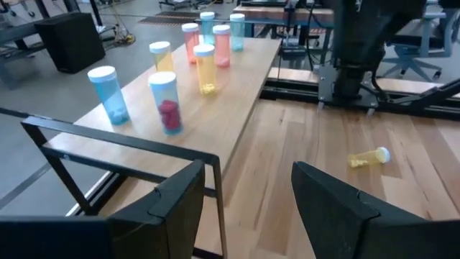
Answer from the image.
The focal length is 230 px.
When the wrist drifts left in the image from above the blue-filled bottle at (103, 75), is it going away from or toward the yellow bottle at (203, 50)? away from
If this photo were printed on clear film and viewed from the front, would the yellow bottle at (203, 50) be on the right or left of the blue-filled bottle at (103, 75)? right
